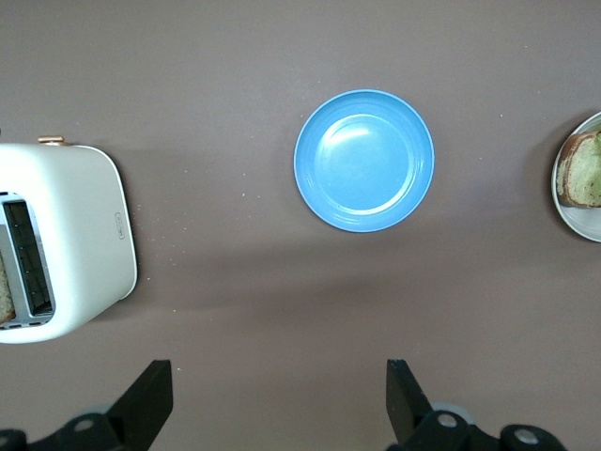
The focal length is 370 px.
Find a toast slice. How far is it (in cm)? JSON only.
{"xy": [578, 164], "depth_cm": 50.1}
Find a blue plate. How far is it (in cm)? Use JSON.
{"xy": [363, 154], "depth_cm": 52.5}
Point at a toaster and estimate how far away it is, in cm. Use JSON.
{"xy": [68, 262], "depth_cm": 39.5}
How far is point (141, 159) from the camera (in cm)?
53.0
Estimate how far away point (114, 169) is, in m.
0.513
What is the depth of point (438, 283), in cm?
56.6
